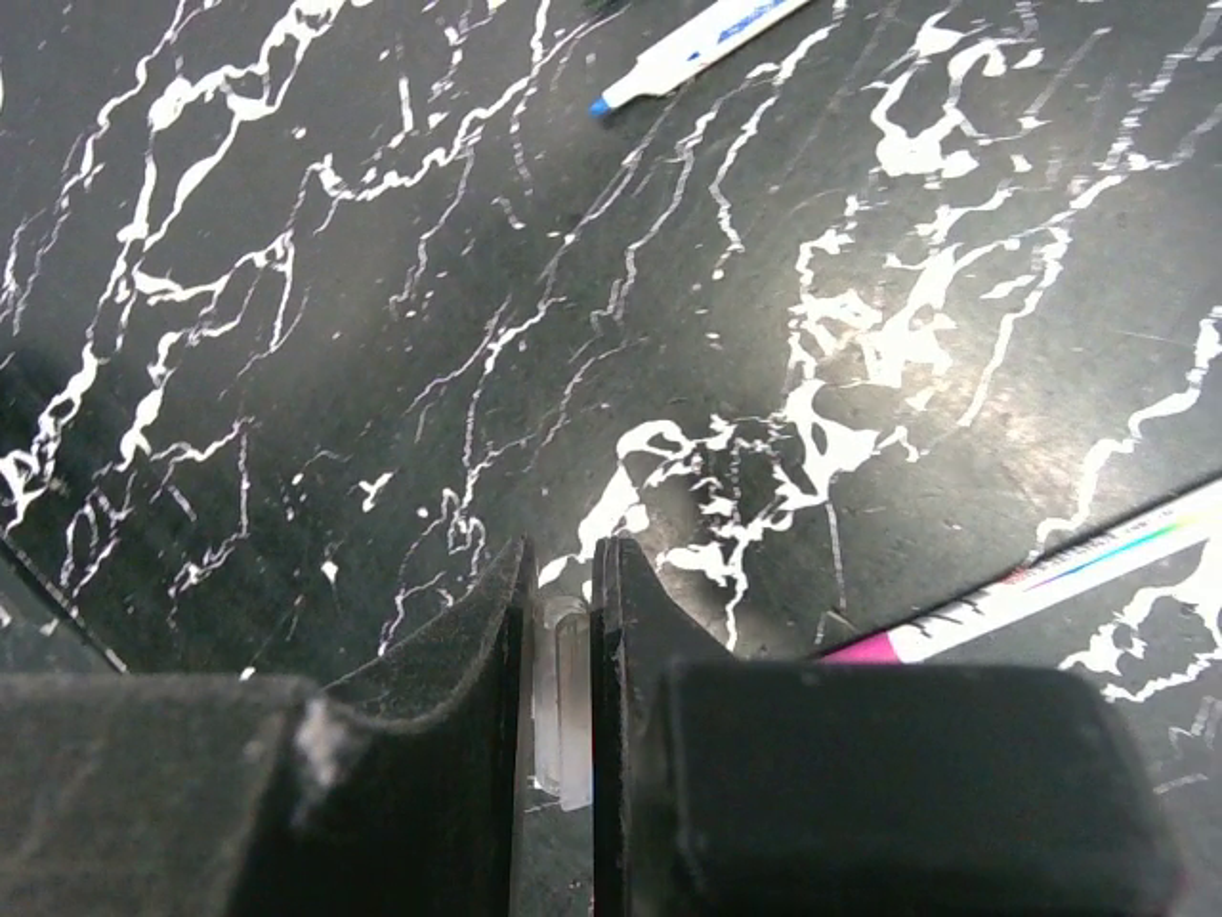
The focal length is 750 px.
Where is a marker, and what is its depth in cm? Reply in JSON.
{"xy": [1180, 524], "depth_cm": 18.5}
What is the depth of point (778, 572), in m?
0.221
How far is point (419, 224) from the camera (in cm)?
24.5
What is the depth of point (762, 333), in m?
0.217
